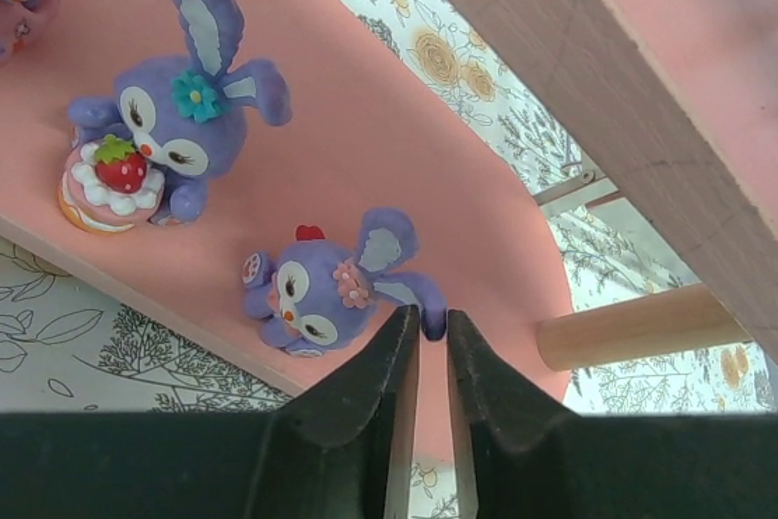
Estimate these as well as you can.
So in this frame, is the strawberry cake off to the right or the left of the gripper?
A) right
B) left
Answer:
B
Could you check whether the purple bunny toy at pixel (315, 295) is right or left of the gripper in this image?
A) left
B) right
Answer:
A
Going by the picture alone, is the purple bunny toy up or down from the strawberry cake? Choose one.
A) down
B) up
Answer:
A
